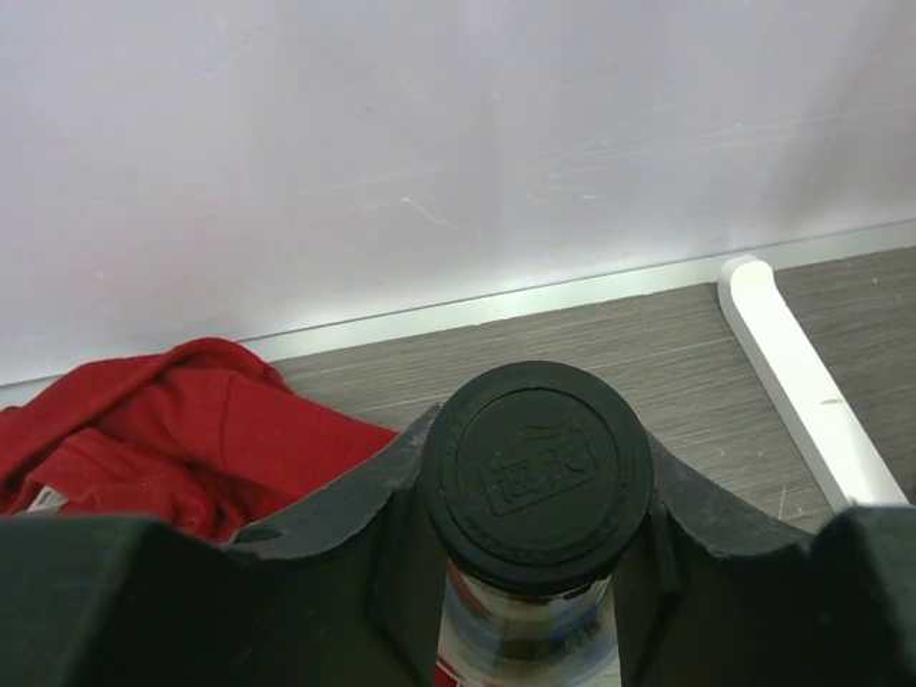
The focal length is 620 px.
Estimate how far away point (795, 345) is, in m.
0.348
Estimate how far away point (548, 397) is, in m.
0.099
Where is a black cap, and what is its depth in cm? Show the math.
Pixel: (536, 475)
Endpoints: (536, 362), (536, 594)
Span in the image = 594 − 362 = 232 px
Physical span ≈ 3.5 cm
Depth = focal length × physical span / span in the image = 620 × 3.5 / 232 = 9.4 cm
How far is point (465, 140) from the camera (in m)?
0.283
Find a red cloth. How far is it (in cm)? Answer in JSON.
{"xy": [173, 435], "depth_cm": 30.1}
